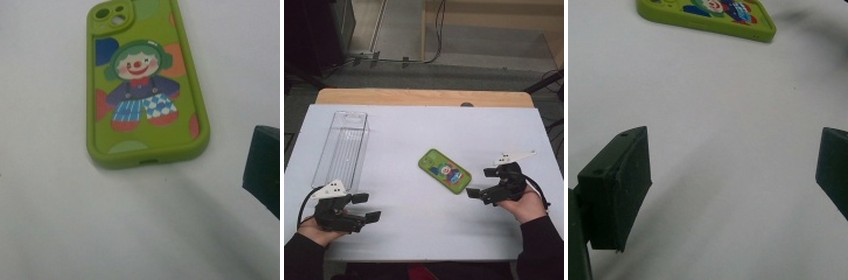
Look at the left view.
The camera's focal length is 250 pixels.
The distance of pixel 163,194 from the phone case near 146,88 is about 7.1 cm.
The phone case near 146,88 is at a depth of 17.4 cm.
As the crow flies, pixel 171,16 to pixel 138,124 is 9.7 cm.
